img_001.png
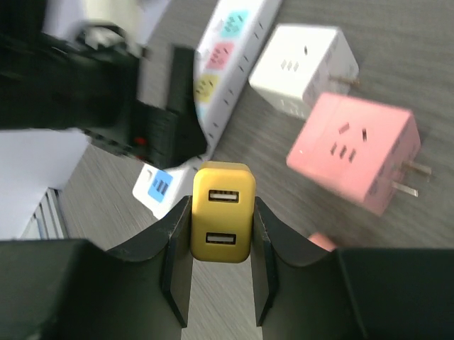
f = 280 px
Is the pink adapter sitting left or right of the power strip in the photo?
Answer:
right
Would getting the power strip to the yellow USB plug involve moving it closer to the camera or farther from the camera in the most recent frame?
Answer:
closer
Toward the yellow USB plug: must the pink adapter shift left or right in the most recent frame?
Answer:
left
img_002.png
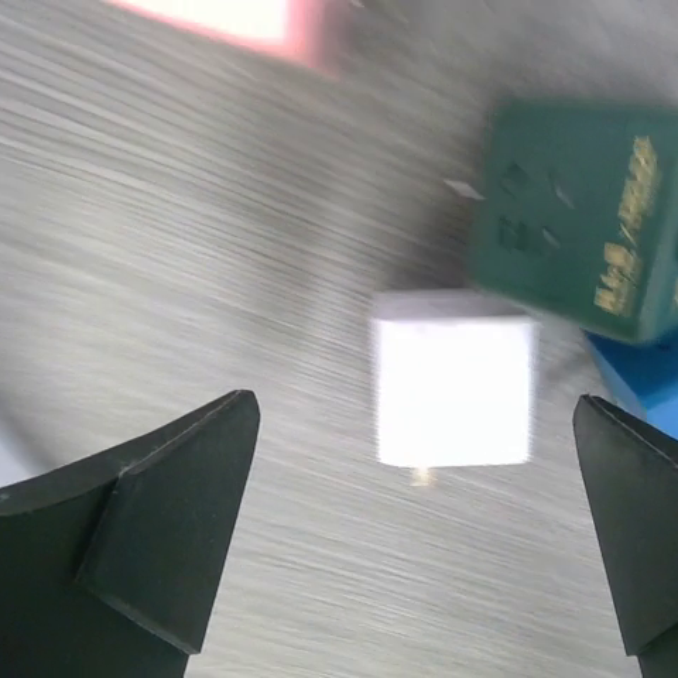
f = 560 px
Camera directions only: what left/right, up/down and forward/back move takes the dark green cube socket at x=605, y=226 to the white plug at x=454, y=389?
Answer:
3.4 centimetres to the left, then 4.5 centimetres down, then 5.7 centimetres forward
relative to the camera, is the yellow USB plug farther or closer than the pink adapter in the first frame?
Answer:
closer
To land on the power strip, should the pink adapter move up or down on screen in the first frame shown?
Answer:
up
